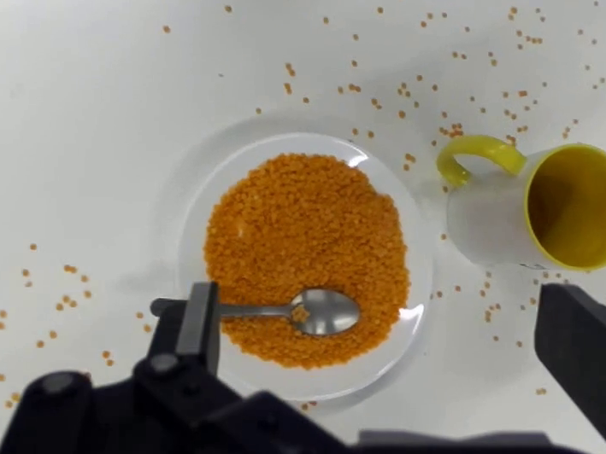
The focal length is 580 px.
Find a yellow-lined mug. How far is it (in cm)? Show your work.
Pixel: (512, 212)
Edges: (530, 267), (539, 152)
Span in the image = √((539 − 530)² + (267 − 152)²) = 115 px
Actual span ≈ 7.7 cm
Depth = focal length × actual span ÷ span in the image = 580 × 7.7 ÷ 115 = 38.8 cm
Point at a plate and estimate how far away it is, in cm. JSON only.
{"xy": [321, 384], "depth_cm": 41.2}
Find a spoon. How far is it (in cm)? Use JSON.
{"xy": [324, 312], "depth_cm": 41.5}
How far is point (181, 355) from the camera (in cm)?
11.9
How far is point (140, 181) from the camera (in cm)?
40.6
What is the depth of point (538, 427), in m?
0.459
